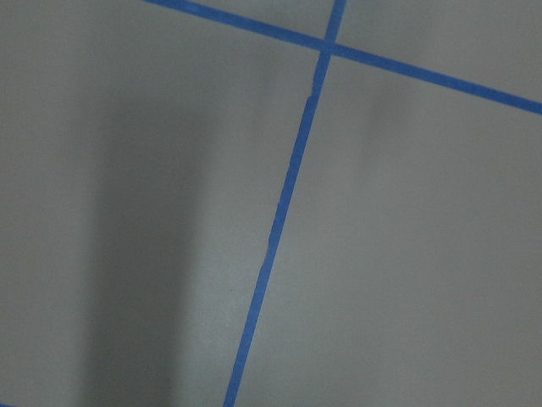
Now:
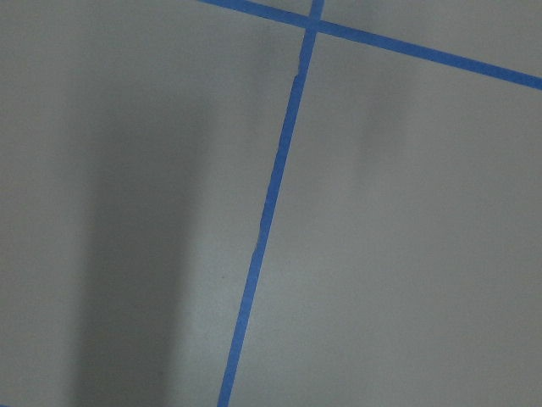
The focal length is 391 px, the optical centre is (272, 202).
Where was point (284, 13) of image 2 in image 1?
[299, 35]
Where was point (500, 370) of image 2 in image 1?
[495, 382]
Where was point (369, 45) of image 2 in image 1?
[381, 68]
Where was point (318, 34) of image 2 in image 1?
[333, 56]
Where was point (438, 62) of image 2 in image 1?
[447, 86]
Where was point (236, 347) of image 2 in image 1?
[243, 354]
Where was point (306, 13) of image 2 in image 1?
[321, 36]
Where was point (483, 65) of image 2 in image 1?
[491, 91]
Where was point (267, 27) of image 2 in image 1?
[282, 48]
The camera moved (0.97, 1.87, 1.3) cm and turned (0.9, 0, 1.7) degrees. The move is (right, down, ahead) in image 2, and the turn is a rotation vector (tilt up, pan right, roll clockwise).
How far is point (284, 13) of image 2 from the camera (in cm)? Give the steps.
In image 1: (299, 35)
Lens distortion: small
Corrected for the turn = (299, 35) rotated by (-0.9, 0, -1.7) degrees = (294, 41)
Parallax in y = 41 − 13 = 28 px
Pixels from centre = 41 − 202 = -161 px
Depth = (focal length × move down − pixels from centre × move ahead) ÷ parallax = (391 × 1.87 − (-161) × 1.3) ÷ 28 = (731.17 − (-209.3)) ÷ 28 = 940.47 ÷ 28 = 33.6 cm
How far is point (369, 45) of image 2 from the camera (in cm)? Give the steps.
In image 1: (381, 68)
Lens distortion: small
Corrected for the turn = (381, 68) rotated by (-0.9, 0, -1.7) degrees = (377, 72)
Parallax in y = 72 − 45 = 27 px
Pixels from centre = 72 − 202 = -130 px
Depth = (focal length × move down − pixels from centre × move ahead) ÷ parallax = (391 × 1.87 − (-130) × 1.3) ÷ 27 = (731.17 − (-169)) ÷ 27 = 900.17 ÷ 27 = 33.3 cm
